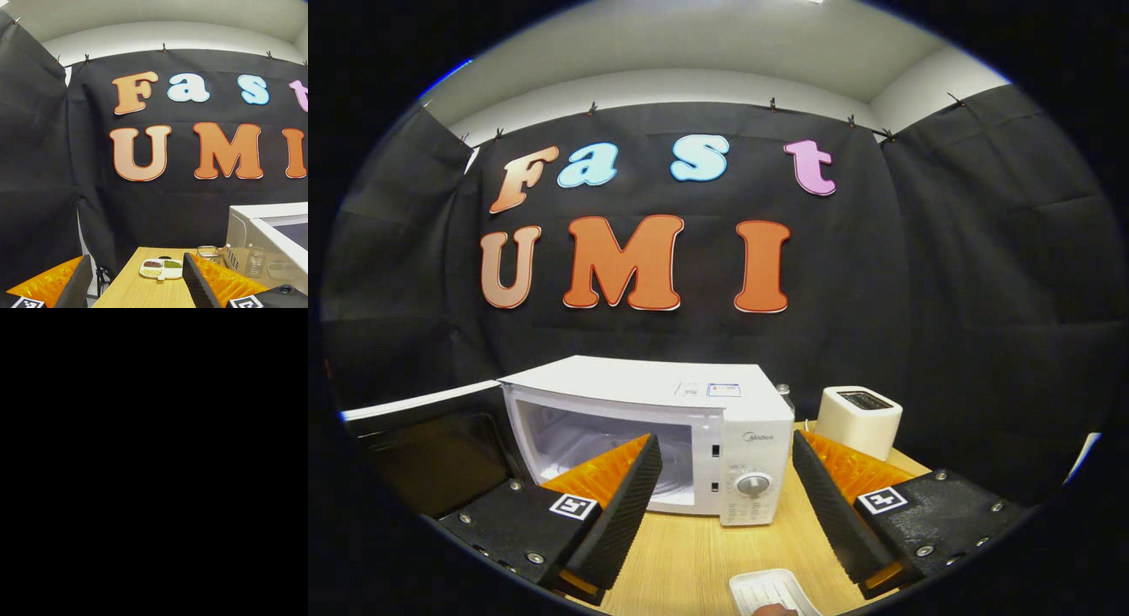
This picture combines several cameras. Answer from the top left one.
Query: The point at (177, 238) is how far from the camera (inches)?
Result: around 33.6 in
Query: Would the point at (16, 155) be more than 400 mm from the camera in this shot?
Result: yes
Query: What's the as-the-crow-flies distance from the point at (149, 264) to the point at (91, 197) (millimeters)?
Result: around 583 mm
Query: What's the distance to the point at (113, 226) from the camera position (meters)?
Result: around 0.987 m
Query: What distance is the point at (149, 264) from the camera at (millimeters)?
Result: around 553 mm
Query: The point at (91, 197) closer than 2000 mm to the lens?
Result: yes
